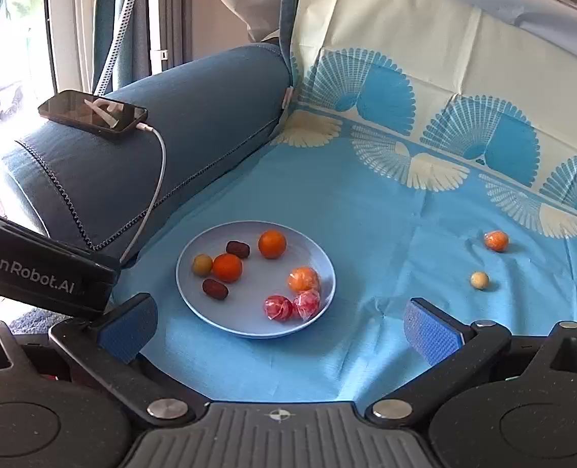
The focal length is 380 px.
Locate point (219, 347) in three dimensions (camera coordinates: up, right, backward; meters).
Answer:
(-0.130, -0.078, -0.416)

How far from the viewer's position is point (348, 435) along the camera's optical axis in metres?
0.054

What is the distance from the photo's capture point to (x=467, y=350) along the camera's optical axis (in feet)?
0.261

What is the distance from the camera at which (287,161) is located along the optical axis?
73.3cm

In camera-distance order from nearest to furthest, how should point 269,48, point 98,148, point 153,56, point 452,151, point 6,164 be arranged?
point 6,164, point 98,148, point 452,151, point 269,48, point 153,56

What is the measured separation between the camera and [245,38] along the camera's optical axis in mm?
1070

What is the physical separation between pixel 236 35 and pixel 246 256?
859 mm

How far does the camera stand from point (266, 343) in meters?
0.426

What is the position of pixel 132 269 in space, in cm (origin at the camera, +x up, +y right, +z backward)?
(-4.7, -19.6, -45.3)

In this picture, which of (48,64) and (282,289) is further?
(48,64)

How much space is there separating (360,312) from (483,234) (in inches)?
12.13

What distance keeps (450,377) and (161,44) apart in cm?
105.5

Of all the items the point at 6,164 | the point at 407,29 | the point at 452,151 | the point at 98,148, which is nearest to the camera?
the point at 6,164

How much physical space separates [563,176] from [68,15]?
1457 millimetres

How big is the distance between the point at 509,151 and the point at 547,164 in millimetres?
97

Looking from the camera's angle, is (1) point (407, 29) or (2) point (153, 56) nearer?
(1) point (407, 29)

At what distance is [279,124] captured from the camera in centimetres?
83.5

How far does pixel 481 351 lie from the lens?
78 mm

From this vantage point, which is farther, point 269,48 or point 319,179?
point 269,48

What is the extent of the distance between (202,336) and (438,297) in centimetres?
32.2

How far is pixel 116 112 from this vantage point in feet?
1.551

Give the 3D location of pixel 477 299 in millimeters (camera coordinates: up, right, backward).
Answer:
(-99, 275, -503)

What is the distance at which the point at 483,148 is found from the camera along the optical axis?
73.8 cm
